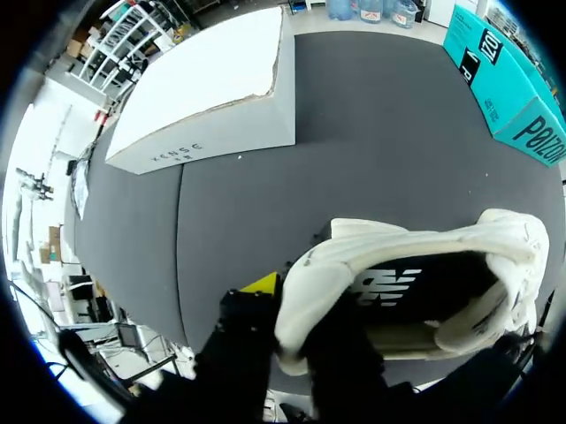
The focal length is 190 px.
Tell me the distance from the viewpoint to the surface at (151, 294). 27.7 centimetres.
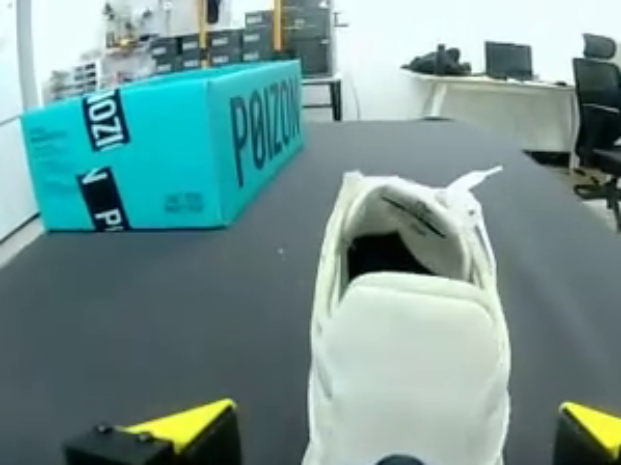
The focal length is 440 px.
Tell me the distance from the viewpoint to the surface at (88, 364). 27.0 centimetres.
